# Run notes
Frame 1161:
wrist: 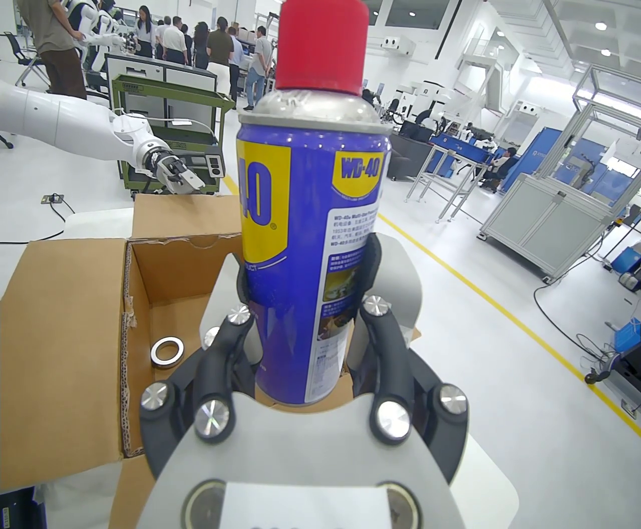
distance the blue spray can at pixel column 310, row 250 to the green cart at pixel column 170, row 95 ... 73.7 in
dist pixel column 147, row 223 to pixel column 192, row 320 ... 7.7 in
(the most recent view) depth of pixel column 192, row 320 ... 18.2 in
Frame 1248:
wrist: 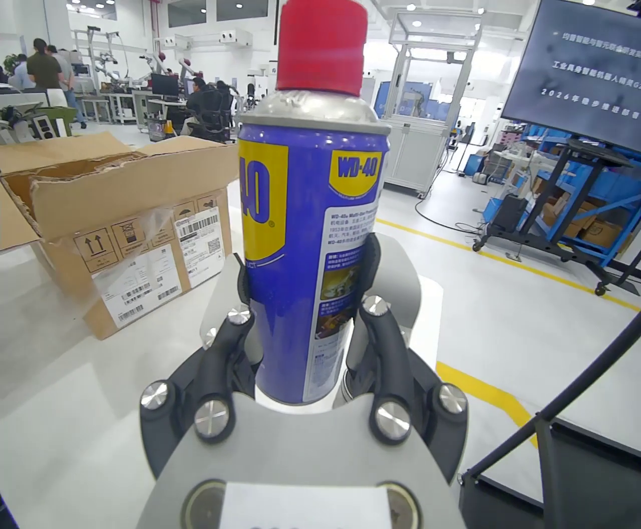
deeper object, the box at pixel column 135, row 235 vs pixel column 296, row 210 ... the box at pixel column 135, row 235
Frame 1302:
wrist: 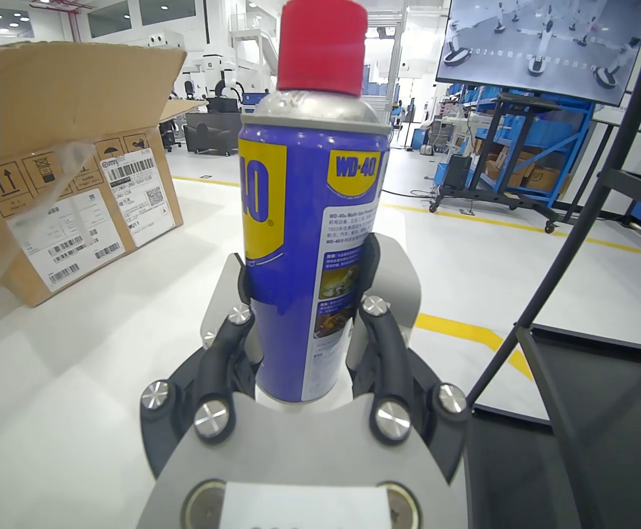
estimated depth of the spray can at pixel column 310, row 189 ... 3.2 in
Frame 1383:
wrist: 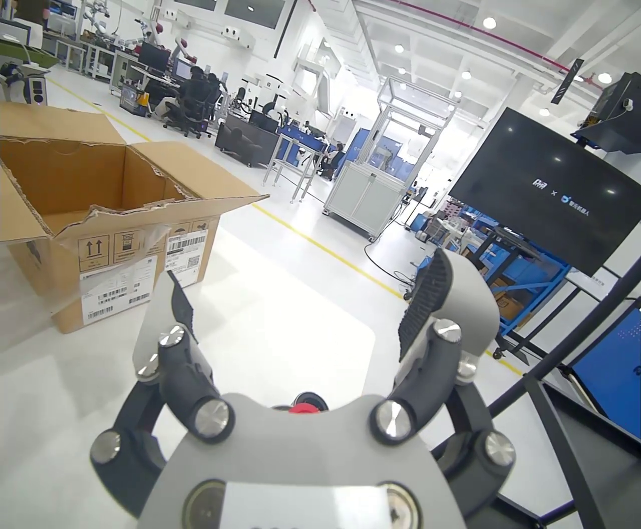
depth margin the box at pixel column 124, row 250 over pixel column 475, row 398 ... 9.5 in
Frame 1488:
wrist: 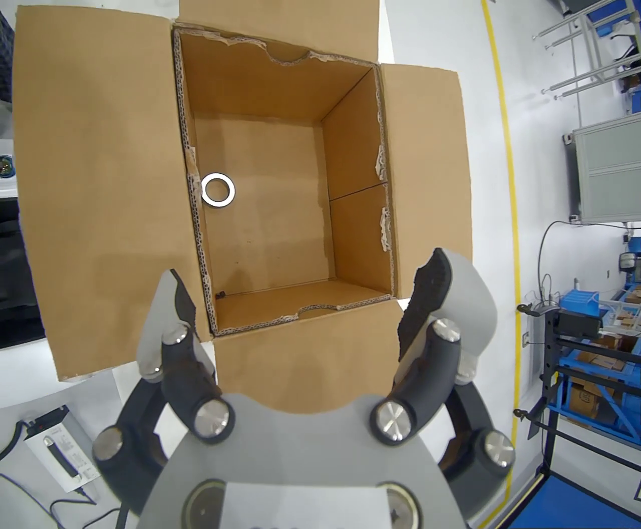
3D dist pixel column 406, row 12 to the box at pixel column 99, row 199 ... 79.1 in
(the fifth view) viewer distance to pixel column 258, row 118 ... 15.2 in
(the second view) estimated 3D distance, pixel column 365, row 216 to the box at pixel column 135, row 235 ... 12.4 in
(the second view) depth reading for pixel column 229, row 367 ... 2.9 in
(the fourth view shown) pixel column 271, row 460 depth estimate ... 1.9 in
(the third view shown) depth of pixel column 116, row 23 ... 188.1 in
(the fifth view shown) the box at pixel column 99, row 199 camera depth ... 7.4 in
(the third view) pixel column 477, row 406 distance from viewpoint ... 27.5 in
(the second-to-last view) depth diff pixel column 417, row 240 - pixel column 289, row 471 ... 207.7 in
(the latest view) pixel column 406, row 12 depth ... 52.9 in
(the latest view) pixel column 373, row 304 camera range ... 12.0 in
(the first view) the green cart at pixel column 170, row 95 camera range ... 56.7 in
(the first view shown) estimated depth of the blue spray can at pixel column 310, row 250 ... 3.6 in
